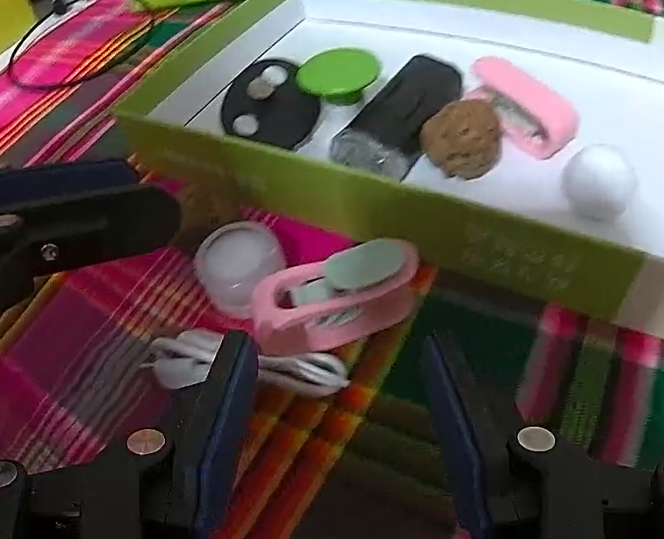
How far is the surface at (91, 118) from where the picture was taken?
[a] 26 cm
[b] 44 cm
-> a
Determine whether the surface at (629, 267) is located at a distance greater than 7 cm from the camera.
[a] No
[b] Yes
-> b
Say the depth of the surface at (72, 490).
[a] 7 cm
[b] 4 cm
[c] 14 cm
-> a
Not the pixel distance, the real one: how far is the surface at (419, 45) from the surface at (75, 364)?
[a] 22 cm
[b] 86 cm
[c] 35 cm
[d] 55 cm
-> a
